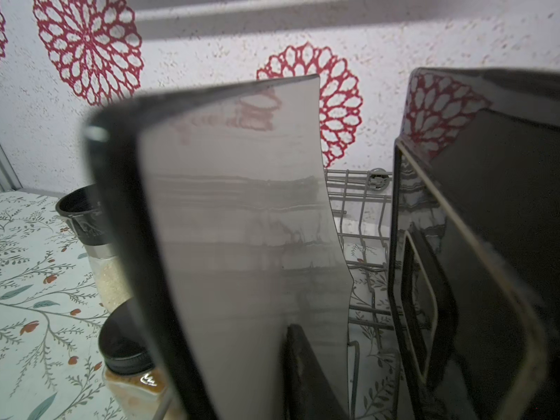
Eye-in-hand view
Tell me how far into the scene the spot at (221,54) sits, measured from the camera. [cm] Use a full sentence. From the viewpoint of this photo, the spot at (221,54) is 33.6 cm away.
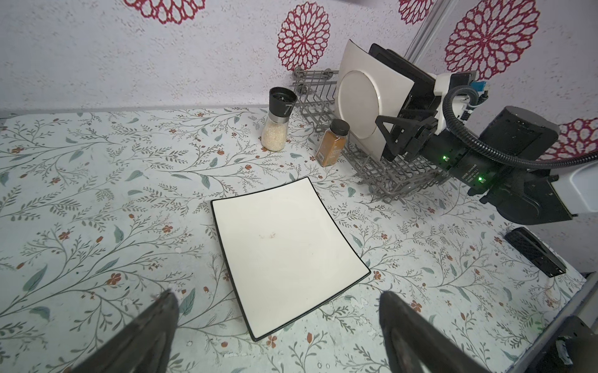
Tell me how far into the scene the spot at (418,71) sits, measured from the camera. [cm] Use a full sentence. From the viewpoint of this photo, the spot at (418,71) is 46.8 cm away.
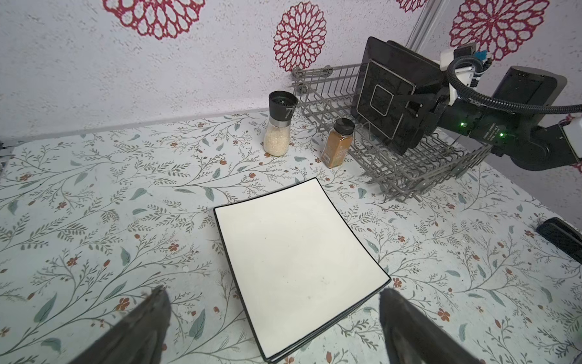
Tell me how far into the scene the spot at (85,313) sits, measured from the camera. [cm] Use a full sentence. From the viewpoint of this photo, the spot at (85,313) is 27.0 cm away.
